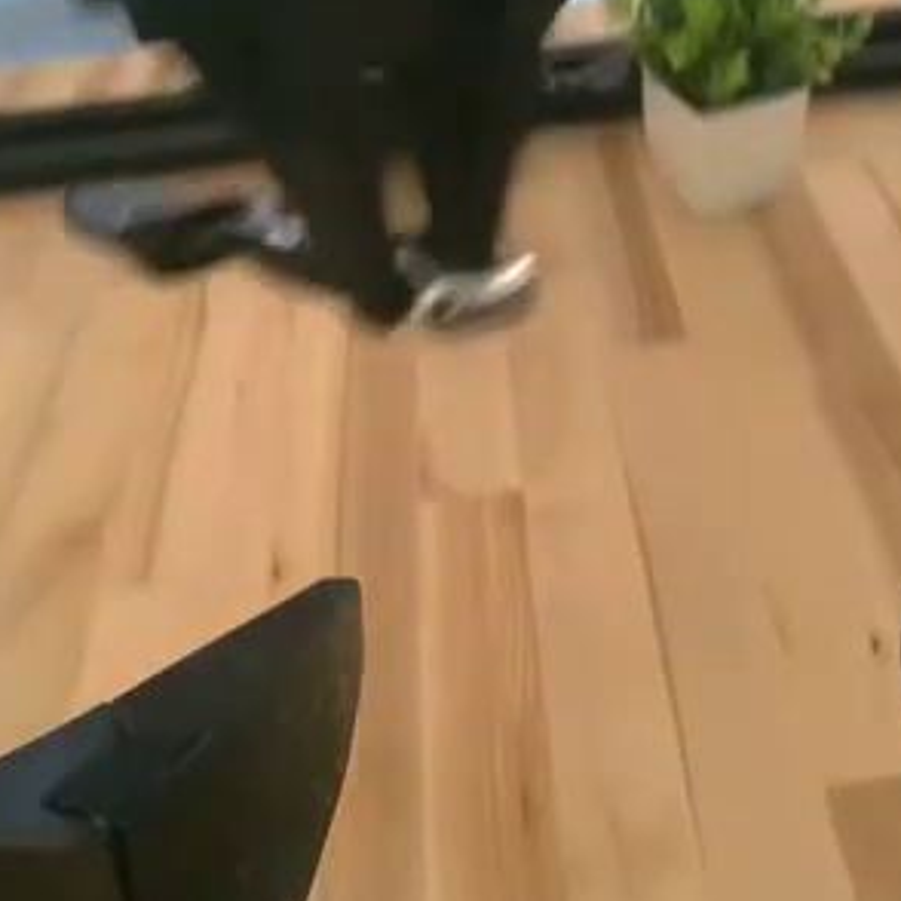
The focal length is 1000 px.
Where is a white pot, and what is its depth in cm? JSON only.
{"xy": [727, 151], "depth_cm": 50.5}
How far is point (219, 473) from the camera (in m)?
0.438
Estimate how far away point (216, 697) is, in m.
0.074
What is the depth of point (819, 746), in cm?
33.3
